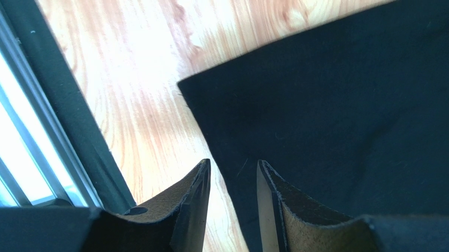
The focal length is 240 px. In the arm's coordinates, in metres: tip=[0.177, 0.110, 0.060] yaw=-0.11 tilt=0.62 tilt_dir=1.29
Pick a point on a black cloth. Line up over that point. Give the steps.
Black cloth: at (357, 100)
Going straight down, the gripper lands at: (226, 141)
Error right in the image ≈ 0.110 m
Error up in the image ≈ 0.034 m
Image right, in the arm's axes = (cos(yaw), sin(yaw)) = (cos(-0.11), sin(-0.11)) = (0.994, -0.110)
Image up, in the arm's axes = (-sin(yaw), cos(yaw)) = (0.110, 0.994)
Move = error right * image right + error up * image up = 0.110 * (0.994, -0.110) + 0.034 * (0.110, 0.994) = (0.113, 0.022) m
Target = tip + move = (0.177, 0.110) + (0.113, 0.022) = (0.290, 0.132) m
Distance to move = sqrt(0.113^2 + 0.022^2) = 0.115 m
Lined up before moving (within 0.02 m)? 0.115 >= 0.02, so no
